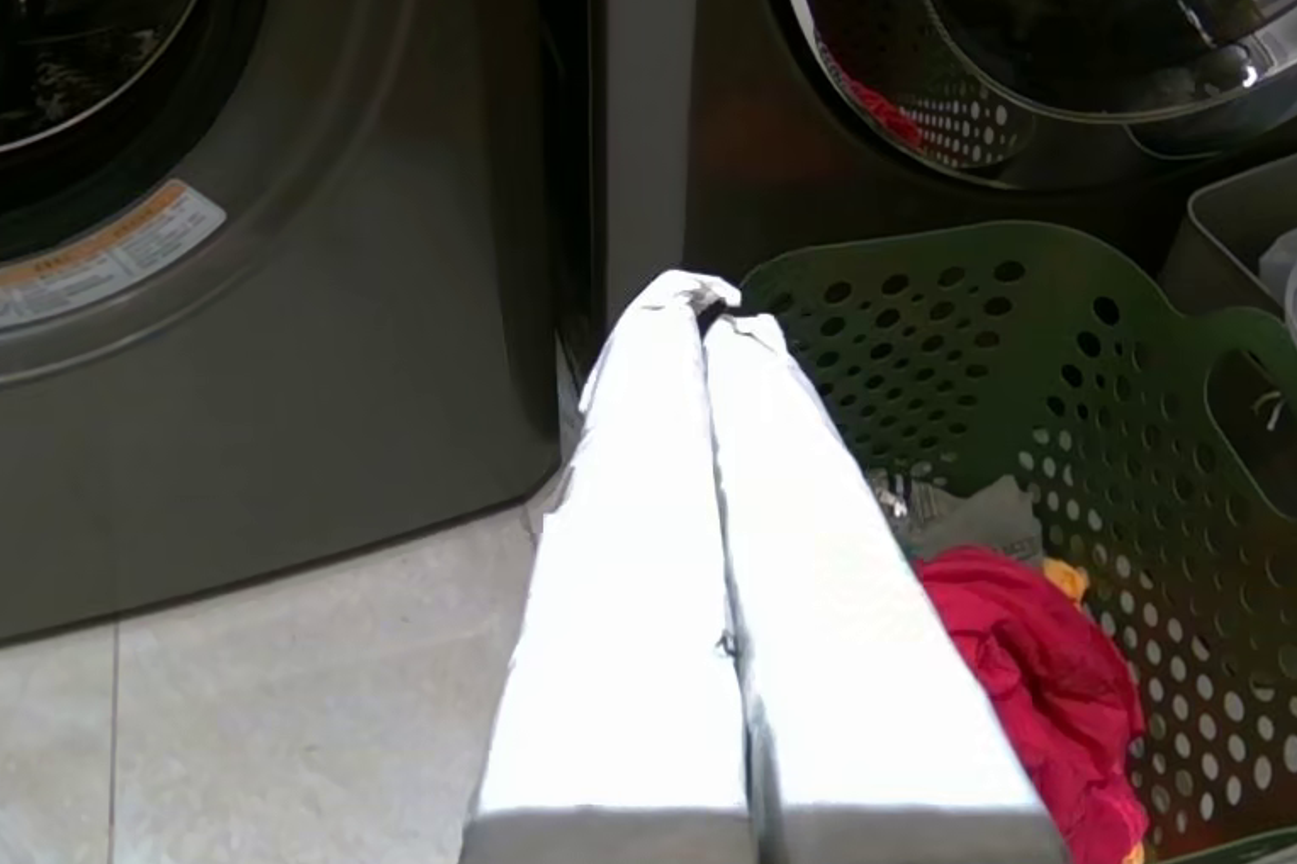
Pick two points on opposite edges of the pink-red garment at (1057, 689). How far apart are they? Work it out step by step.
Real size ≈ 21.0 cm
Edge pixels: (983, 548), (1139, 842)
Size in pixels = √((1139 - 983)² + (842 - 548)²) = 333 px
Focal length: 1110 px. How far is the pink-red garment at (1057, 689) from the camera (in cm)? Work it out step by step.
Depth = focal length · real size / size in pixels = 1110 · 21.0 / 333 = 70.0 cm
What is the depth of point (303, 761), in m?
0.789
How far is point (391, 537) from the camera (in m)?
0.887
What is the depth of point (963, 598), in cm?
64.3
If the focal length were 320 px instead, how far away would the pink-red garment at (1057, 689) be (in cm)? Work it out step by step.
Depth = focal length · real size / size in pixels = 320 · 21.0 / 333 = 20.2 cm
